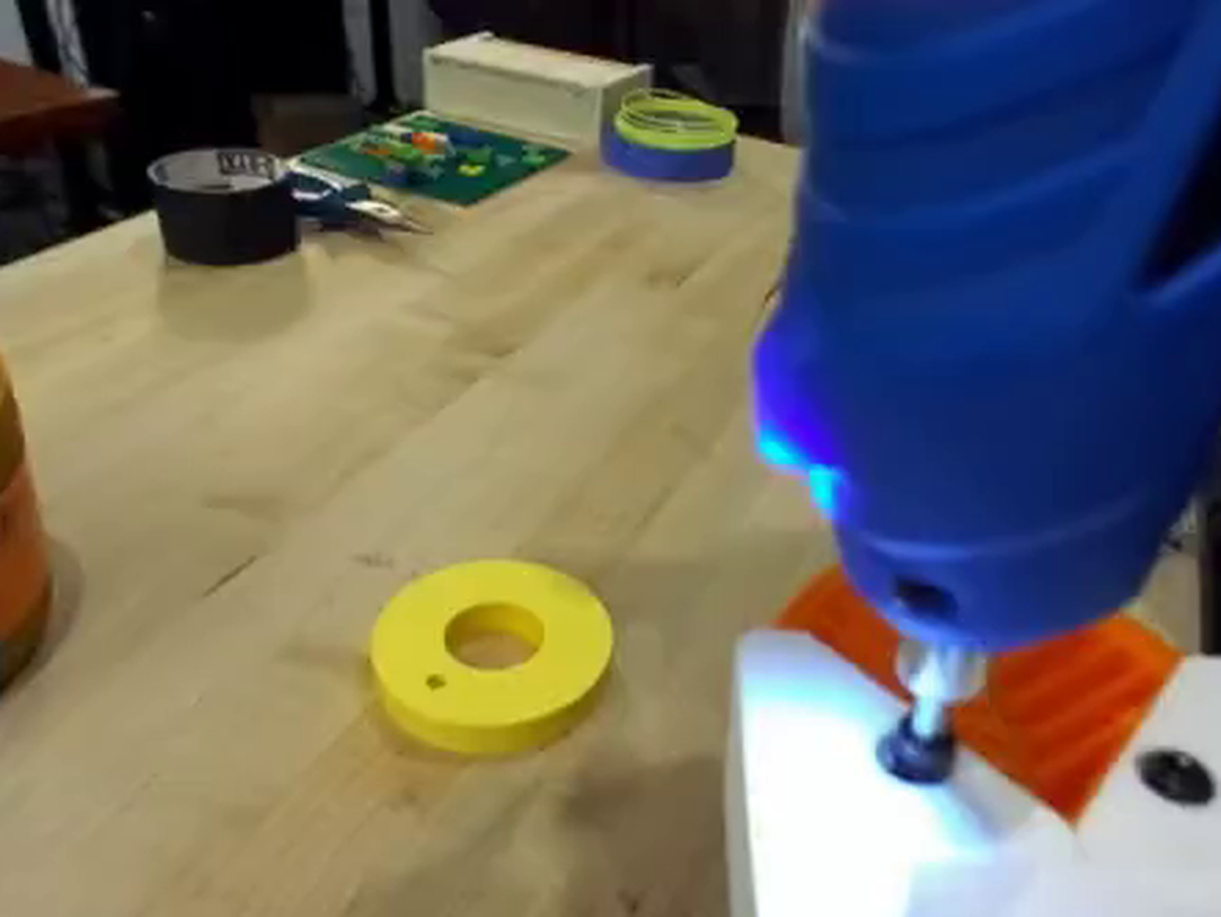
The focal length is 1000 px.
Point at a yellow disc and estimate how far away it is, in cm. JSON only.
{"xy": [468, 708], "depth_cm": 34.6}
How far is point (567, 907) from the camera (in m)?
0.307
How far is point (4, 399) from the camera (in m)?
0.323
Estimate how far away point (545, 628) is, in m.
0.381
